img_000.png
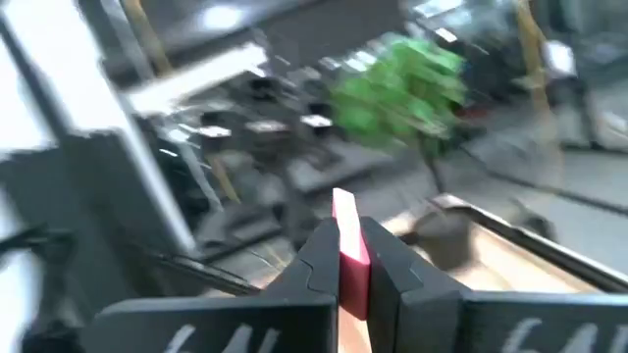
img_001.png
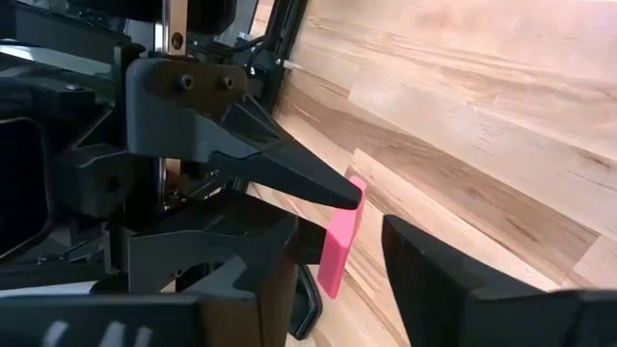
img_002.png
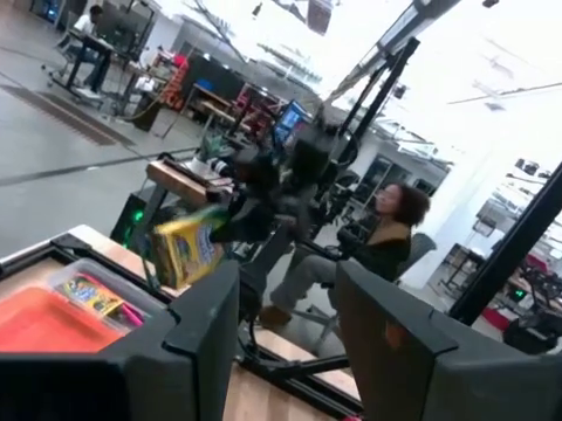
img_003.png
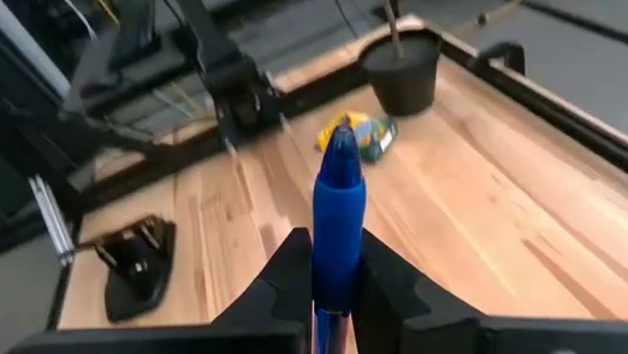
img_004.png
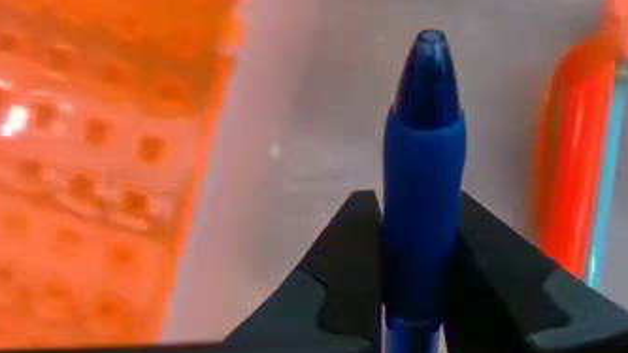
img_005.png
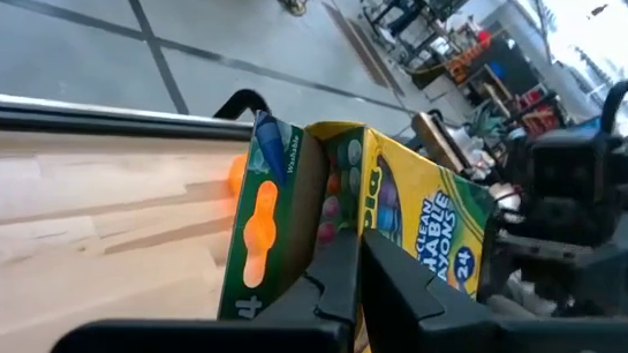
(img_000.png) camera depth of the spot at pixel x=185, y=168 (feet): 12
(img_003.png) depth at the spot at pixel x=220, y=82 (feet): 2
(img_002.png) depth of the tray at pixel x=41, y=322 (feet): 2
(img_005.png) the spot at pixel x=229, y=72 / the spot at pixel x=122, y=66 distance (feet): 3
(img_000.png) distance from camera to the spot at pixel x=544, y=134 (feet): 12
